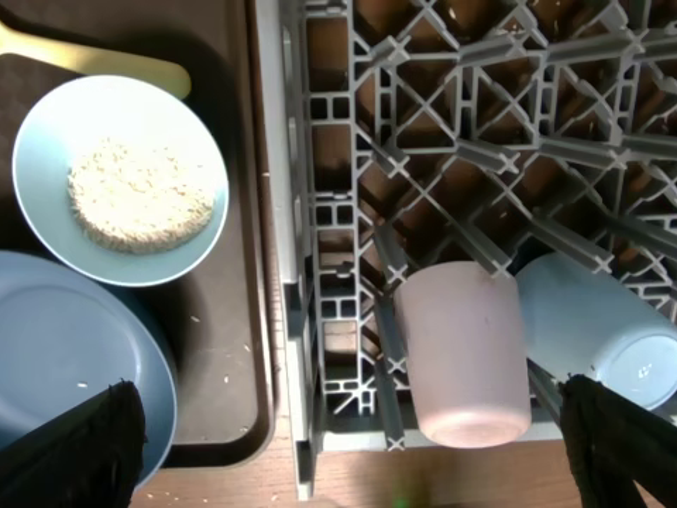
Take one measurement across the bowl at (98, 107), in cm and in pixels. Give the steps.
Actual size ≈ 12.3 cm
Edge pixels: (120, 76), (120, 285)
Size in pixels = 285 - 76 = 209 px
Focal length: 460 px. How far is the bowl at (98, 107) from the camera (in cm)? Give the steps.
Depth = focal length * actual size / size in pixels = 460 * 12.3 / 209 = 27.1 cm
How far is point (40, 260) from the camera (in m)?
0.28
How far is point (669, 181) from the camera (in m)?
0.29
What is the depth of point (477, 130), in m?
0.29
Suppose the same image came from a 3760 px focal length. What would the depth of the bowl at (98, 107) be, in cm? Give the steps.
Depth = focal length * actual size / size in pixels = 3760 * 12.3 / 209 = 221.3 cm
